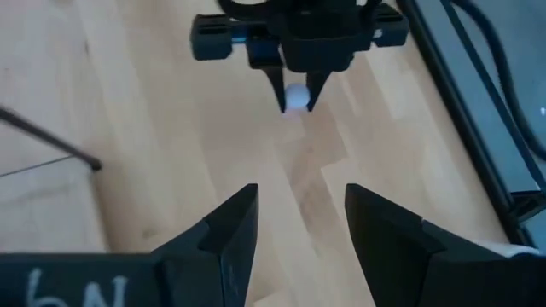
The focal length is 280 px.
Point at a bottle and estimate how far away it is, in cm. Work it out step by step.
Pixel: (296, 95)
Edges: (297, 82), (298, 108)
Size in the image = sqrt((298 - 297)^2 + (108 - 82)^2) = 26 px
Real size: about 2.6 cm
Depth = focal length * real size / size in the image = 280 * 2.6 / 26 = 28.0 cm
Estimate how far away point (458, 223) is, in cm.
40.6
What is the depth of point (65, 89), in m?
0.337
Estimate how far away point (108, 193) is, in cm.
32.3
